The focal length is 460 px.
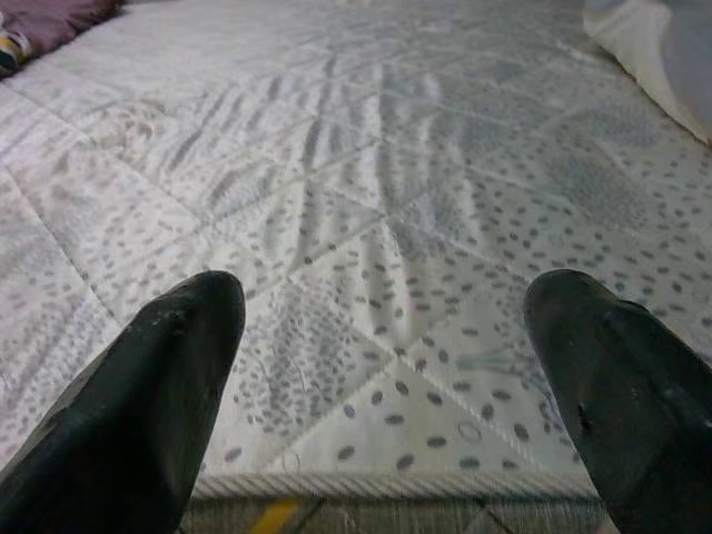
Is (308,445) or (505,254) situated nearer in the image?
(308,445)

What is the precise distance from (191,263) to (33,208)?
20.7 cm

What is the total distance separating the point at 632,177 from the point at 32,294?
0.47 metres

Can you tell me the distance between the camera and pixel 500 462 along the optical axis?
19.7 cm

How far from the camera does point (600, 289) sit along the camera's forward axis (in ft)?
0.28

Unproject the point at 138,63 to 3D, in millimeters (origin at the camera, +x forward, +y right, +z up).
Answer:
(758, -373, 342)

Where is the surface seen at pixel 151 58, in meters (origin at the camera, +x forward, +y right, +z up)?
(0.775, -0.358, 0.359)

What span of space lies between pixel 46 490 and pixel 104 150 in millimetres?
532

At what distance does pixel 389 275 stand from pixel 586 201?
170mm

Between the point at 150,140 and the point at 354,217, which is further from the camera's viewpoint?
the point at 150,140

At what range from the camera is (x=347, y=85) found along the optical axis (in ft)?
1.89

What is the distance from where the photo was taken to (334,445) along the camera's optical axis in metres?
0.21

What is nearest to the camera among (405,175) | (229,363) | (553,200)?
(229,363)

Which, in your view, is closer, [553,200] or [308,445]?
[308,445]

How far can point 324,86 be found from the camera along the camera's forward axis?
58.1cm

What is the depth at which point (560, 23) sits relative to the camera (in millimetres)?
705

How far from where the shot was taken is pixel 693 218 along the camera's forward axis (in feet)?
1.06

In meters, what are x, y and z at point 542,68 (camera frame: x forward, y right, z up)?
(0.567, 0.231, 0.250)

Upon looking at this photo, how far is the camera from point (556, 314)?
89mm

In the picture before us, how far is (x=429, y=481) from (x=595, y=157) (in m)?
0.33

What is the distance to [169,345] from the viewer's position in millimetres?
67

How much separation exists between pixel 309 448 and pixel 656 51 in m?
0.49

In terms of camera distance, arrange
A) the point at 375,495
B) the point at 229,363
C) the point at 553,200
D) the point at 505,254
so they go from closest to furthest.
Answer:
the point at 229,363 < the point at 375,495 < the point at 505,254 < the point at 553,200
